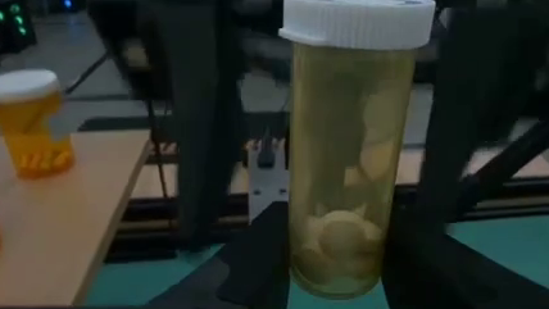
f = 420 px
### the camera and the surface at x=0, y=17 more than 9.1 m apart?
No.

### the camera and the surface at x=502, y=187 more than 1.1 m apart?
No.

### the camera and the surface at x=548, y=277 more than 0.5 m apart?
No.

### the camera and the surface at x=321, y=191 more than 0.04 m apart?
Yes.

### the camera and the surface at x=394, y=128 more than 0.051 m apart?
Yes.

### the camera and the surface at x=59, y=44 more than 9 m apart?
No.

